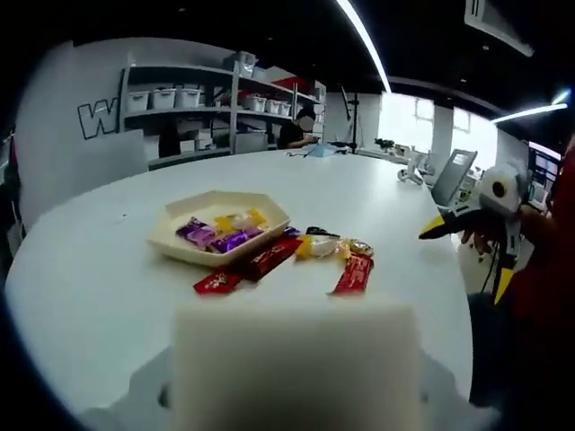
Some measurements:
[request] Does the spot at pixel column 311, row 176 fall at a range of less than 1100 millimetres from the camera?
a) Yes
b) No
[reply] a
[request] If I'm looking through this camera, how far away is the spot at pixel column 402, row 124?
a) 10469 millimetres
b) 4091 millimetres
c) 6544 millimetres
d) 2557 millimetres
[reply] b
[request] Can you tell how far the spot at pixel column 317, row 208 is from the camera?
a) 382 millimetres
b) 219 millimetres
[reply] a
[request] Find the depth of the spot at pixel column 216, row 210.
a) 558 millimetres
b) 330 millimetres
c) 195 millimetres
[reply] b
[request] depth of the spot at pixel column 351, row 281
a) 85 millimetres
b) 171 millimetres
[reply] b
